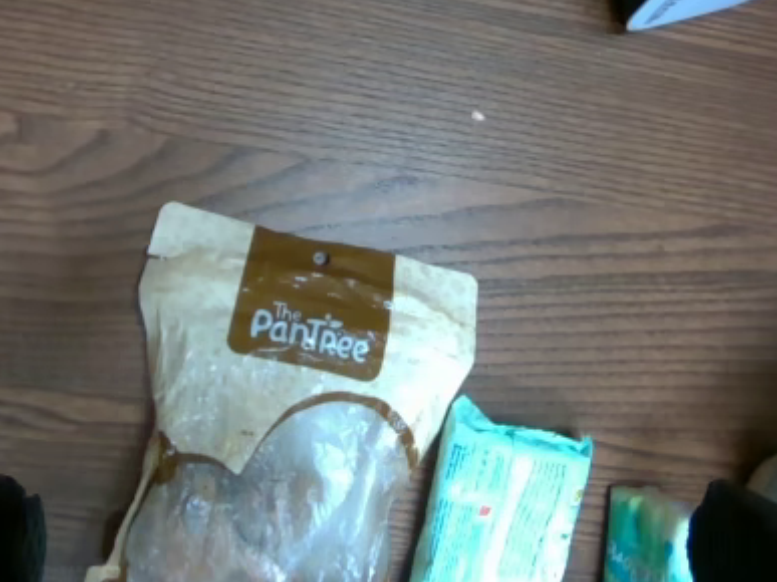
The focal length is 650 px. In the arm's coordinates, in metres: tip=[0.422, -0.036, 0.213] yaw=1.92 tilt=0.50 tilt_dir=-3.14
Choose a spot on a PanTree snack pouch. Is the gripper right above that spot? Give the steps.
PanTree snack pouch: pixel (314, 334)
Spot straight below the gripper: (262, 369)
Gap right in the picture ≈ 0.023 m
Gap up in the picture ≈ 0.015 m
Picture right, in the arm's axes = (cos(yaw), sin(yaw)) = (cos(1.92), sin(1.92)) = (-0.342, 0.940)
Picture up, in the arm's axes = (-sin(yaw), cos(yaw)) = (-0.940, -0.342)
Move = gap right * picture right + gap up * picture up = 0.023 * (-0.342, 0.940) + 0.015 * (-0.940, -0.342) = (-0.022, 0.016) m
New position = tip + move = (0.422, -0.036) + (-0.022, 0.016) = (0.400, -0.020) m
Distance to move = sqrt((-0.022)^2 + 0.016^2) = 0.027 m
Lined up (within 0.02 m)? 0.027 >= 0.02, so no
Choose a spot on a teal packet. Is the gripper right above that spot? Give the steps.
Teal packet: pixel (510, 478)
Spot straight below the gripper: (262, 369)
Gap right in the picture ≈ 0.116 m
Gap up in the picture ≈ -0.053 m
Picture right, in the arm's axes = (cos(yaw), sin(yaw)) = (cos(1.92), sin(1.92)) = (-0.342, 0.940)
Picture up, in the arm's axes = (-sin(yaw), cos(yaw)) = (-0.940, -0.342)
Move = gap right * picture right + gap up * picture up = 0.116 * (-0.342, 0.940) + (-0.053) * (-0.940, -0.342) = (0.010, 0.127) m
New position = tip + move = (0.422, -0.036) + (0.010, 0.127) = (0.432, 0.091) m
Distance to move = sqrt(0.010^2 + 0.127^2) = 0.127 m
Lined up (within 0.02 m)? 0.127 >= 0.02, so no
